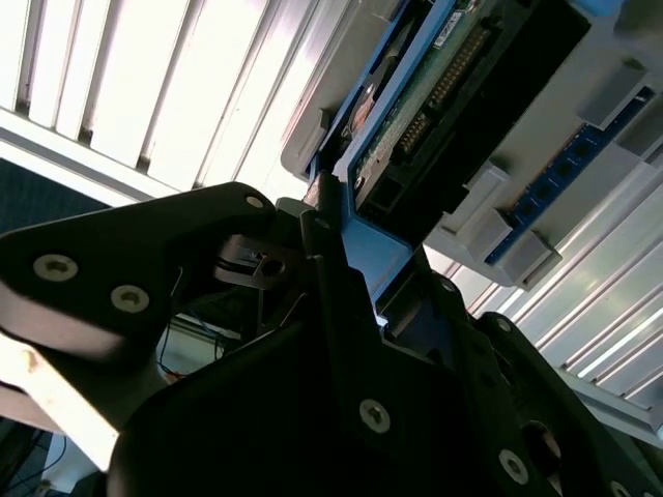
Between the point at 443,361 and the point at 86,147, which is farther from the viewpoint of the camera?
the point at 86,147

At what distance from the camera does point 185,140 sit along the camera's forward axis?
0.900ft

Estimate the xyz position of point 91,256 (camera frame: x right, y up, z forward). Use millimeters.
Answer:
(-44, -2, 74)

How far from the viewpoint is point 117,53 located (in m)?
0.247

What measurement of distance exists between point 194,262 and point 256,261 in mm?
17

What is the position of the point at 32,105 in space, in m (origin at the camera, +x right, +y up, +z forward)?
(-0.193, 0.091, 0.264)

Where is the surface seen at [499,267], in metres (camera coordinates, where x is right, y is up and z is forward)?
(0.129, -0.017, 0.313)

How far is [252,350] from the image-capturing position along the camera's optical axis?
7.6 centimetres

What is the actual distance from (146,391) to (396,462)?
0.042 meters

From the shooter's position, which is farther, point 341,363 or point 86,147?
point 86,147

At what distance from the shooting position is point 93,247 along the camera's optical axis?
0.076m

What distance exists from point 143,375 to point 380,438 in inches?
1.63

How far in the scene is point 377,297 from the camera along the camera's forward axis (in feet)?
0.435

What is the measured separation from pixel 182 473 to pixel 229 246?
0.060m

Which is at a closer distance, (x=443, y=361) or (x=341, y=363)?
(x=341, y=363)

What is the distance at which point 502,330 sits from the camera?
118 millimetres

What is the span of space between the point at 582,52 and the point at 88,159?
323 mm

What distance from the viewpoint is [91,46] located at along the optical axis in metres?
0.245

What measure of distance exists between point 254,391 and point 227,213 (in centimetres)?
4.9

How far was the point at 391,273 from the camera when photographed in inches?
5.06

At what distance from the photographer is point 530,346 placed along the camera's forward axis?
0.116 m

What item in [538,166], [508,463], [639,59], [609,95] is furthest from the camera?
[538,166]

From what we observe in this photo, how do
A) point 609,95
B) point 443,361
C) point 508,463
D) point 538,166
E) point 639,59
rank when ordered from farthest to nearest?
point 538,166
point 609,95
point 639,59
point 443,361
point 508,463
